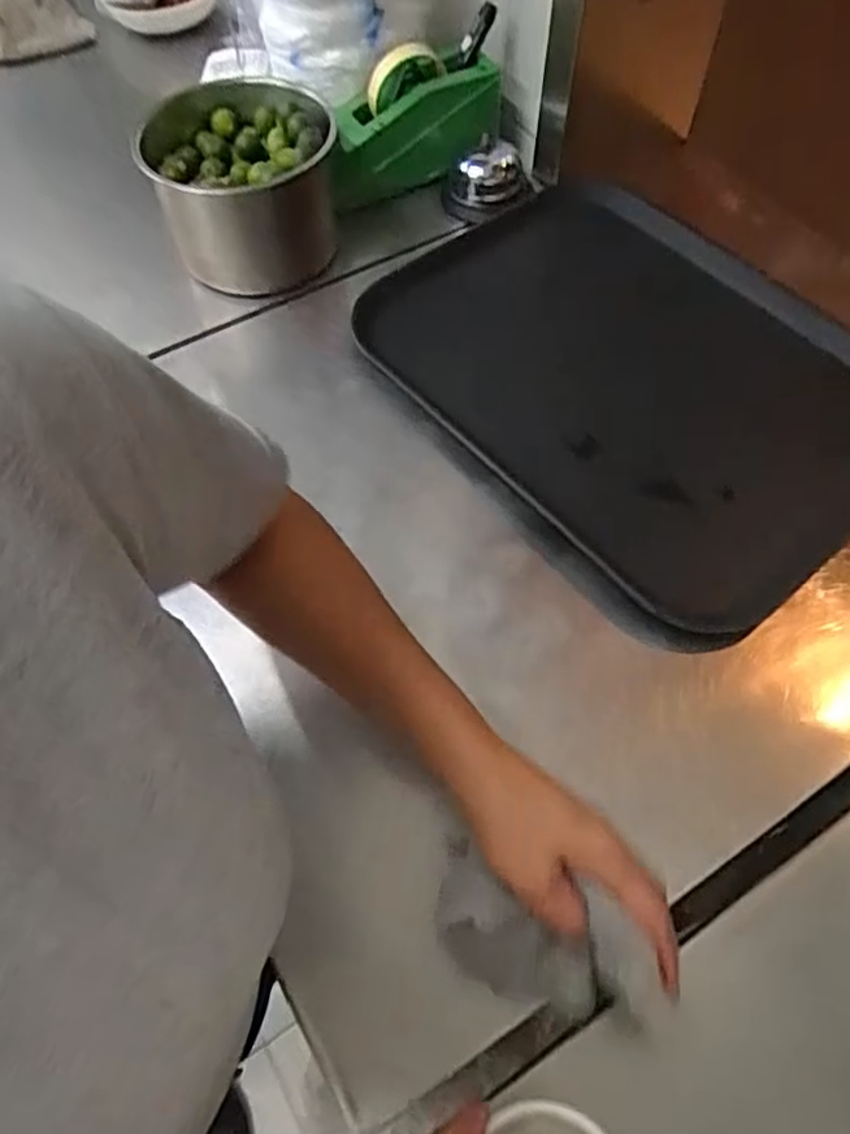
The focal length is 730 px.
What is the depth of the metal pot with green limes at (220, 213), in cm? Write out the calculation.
Edges: (234, 78), (234, 296)
Actual size ≈ 21.0 cm
Apparent size = 296 − 78 = 218 px
Depth = focal length × actual size ÷ apparent size = 730 × 21.0 ÷ 218 = 70.3 cm
